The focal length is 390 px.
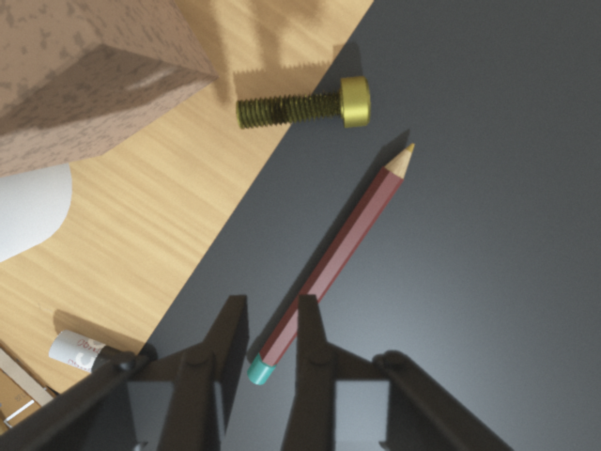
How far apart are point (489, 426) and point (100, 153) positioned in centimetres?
23.3

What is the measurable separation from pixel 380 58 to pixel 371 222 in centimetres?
6.6

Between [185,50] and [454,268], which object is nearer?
[185,50]

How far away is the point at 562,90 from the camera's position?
155 mm

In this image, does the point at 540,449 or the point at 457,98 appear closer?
the point at 457,98

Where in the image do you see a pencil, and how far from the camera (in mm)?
(332, 261), 171 mm

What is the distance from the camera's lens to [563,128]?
159 millimetres

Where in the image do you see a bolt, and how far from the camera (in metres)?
(296, 109), 0.150 metres

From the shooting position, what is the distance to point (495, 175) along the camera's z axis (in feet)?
0.545

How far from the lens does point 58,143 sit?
11.9cm

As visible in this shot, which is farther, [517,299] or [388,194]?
[517,299]

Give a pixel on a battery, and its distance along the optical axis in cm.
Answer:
[81,350], 19.0 cm

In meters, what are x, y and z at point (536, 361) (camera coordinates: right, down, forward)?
(0.116, 0.067, 0.191)

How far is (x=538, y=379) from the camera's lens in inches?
7.64

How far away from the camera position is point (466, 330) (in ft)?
0.618

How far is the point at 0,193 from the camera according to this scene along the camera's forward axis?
13.8 centimetres

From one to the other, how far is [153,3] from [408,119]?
10.3cm

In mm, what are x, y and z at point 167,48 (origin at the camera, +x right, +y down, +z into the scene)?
(-39, -51, 113)

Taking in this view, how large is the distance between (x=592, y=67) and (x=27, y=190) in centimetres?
22.5

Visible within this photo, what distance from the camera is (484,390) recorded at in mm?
198

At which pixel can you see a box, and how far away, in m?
(89,75), 0.085 m
